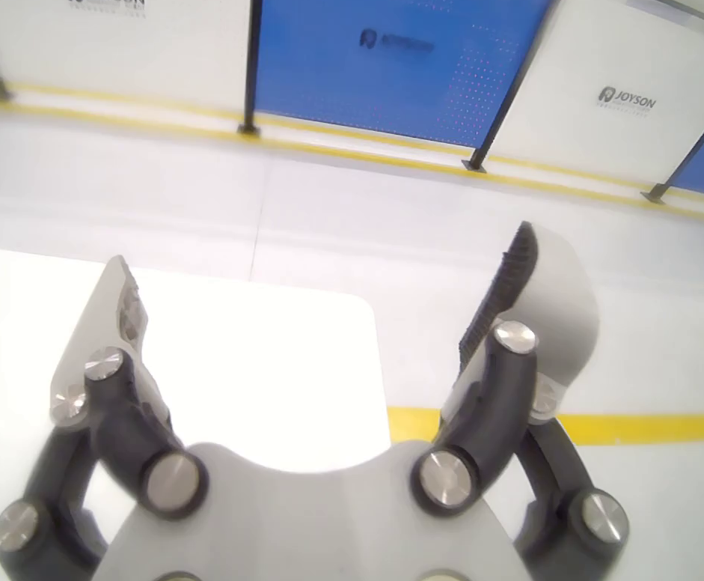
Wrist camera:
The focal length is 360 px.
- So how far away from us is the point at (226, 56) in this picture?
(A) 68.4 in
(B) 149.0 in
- (A)
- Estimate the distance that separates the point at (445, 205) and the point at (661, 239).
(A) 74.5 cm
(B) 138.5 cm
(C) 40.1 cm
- (B)
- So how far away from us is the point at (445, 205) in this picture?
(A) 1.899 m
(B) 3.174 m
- (A)
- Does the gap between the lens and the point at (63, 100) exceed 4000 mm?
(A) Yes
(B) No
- (B)
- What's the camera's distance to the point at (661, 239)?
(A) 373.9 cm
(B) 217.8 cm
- (B)
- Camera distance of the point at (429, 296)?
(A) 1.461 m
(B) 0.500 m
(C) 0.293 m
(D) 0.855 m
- (A)
